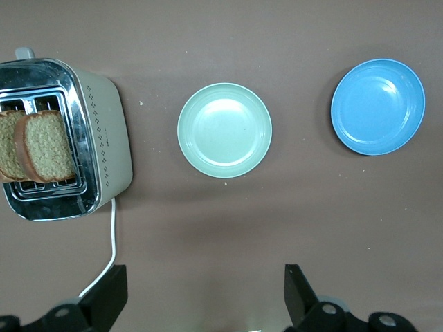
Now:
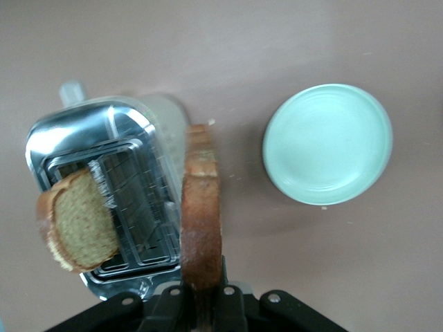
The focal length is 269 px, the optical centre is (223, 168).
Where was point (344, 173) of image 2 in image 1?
[241, 155]
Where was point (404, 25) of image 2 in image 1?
[284, 50]
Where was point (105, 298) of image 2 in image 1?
[23, 215]
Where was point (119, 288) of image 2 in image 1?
[35, 205]
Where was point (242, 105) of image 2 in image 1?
[165, 93]
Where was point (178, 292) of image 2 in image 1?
on the gripper
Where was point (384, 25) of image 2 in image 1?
[271, 48]
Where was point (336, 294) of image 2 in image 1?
[235, 263]
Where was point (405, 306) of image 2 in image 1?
hidden
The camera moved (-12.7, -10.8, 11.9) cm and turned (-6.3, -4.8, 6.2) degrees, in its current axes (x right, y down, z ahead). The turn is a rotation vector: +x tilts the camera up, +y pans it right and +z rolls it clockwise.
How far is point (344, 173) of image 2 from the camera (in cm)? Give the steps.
Same point in image 1: (241, 155)
Lens distortion: small
Corrected for the turn = (241, 155) rotated by (6.3, 4.8, -6.2) degrees = (261, 122)
Parallax in x = 261 - 344 = -83 px
Pixels from centre = 261 - 223 = 38 px
Depth = (focal length * move right - pixels from centre * move ahead) / parallax = (269 * (-12.7) - 38 * 11.9) / (-83) = (-3416.3 - 452.2) / (-83) = -3868.5 / (-83) = 46.6 cm
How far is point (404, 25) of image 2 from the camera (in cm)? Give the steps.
Same point in image 1: (284, 50)
Lens distortion: small
Corrected for the turn = (284, 50) rotated by (6.3, 4.8, -6.2) degrees = (297, 2)
Parallax in x = 297 - 404 = -107 px
Pixels from centre = 297 - 223 = 74 px
Depth = (focal length * move right - pixels from centre * move ahead) / parallax = (269 * (-12.7) - 74 * 11.9) / (-107) = (-3416.3 - 880.6) / (-107) = -4296.9 / (-107) = 40.2 cm
